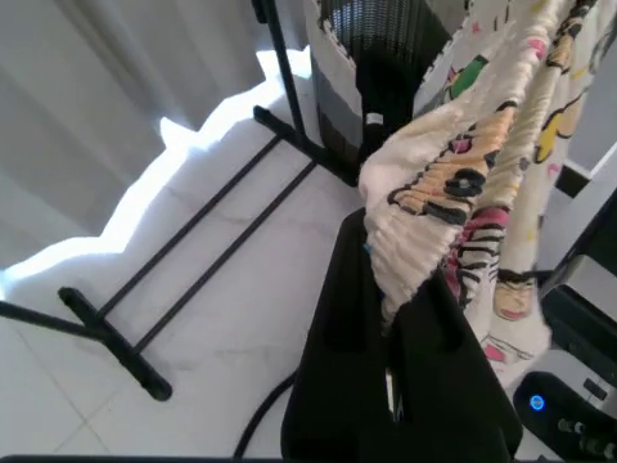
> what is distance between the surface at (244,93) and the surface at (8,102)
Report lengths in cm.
About 60.8 cm, straight-line.
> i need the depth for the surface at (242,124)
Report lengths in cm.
Roughly 127.5 cm.
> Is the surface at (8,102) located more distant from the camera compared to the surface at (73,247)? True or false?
False.
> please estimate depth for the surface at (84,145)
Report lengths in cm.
106.6 cm or so.
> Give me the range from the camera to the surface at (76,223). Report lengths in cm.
The surface at (76,223) sits about 113.7 cm away.
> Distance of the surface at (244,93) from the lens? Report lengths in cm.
The depth is 130.6 cm.
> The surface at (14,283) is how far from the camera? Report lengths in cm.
The depth is 112.9 cm.
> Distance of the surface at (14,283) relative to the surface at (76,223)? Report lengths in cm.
Around 21.6 cm.
